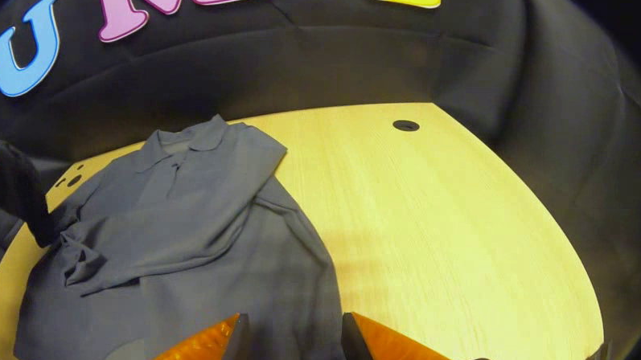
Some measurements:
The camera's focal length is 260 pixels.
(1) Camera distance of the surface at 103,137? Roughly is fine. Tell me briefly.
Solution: Around 20 in.
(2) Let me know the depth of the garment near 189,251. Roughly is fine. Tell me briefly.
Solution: Estimated at 10 in.
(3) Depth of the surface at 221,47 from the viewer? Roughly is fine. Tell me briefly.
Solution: Around 16 in.
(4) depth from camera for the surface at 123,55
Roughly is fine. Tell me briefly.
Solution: Somewhere near 14 in.
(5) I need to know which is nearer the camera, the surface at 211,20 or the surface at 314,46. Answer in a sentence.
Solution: The surface at 211,20 is closer.
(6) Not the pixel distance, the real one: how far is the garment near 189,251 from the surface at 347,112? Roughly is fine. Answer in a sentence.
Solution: That's roughly 19 in.
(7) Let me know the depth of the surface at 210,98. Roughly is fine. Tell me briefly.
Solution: Around 20 in.
